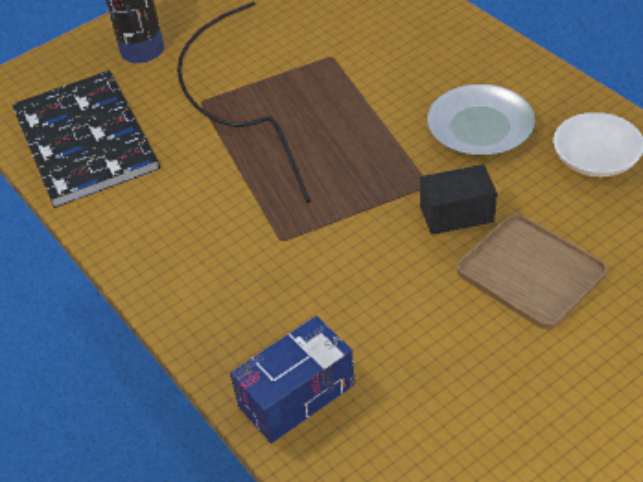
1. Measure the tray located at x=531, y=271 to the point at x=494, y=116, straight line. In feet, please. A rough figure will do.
~1 foot
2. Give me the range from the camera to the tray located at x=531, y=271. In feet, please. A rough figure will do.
~4 feet
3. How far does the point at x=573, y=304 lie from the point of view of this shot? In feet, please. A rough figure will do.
~4 feet
